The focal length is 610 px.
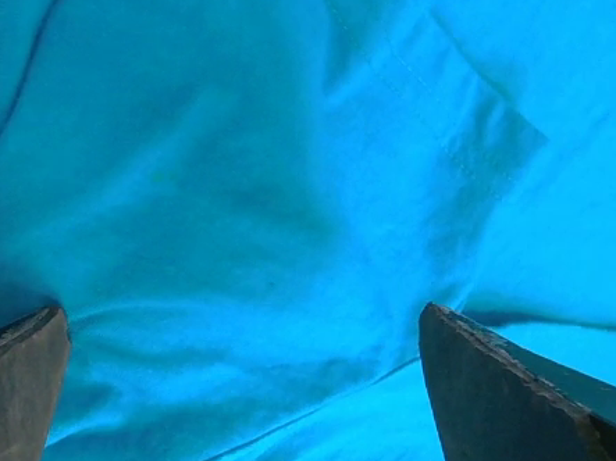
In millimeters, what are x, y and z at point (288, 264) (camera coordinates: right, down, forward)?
(-6, 10, 171)

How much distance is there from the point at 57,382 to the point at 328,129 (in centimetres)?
9.3

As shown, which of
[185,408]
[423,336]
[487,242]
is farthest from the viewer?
[487,242]

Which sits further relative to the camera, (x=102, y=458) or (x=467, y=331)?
(x=102, y=458)

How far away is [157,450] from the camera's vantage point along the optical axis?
17.1 centimetres

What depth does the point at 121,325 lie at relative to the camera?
15.1 centimetres

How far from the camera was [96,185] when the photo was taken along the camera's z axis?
13.0cm

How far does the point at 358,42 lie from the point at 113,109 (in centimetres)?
6.6

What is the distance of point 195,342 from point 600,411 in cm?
10.9

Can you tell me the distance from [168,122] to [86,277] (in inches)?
1.65

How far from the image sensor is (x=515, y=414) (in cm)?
9.8

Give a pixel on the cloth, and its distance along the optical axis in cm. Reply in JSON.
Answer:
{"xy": [209, 154], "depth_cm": 14.6}

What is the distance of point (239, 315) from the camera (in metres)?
0.170

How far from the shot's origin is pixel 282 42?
14.3 centimetres

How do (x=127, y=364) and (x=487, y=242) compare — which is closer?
(x=127, y=364)

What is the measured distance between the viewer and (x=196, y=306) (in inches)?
6.31

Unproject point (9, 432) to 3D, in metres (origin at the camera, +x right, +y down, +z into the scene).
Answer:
(-0.056, 0.038, 0.107)

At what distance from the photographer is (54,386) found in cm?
13.3
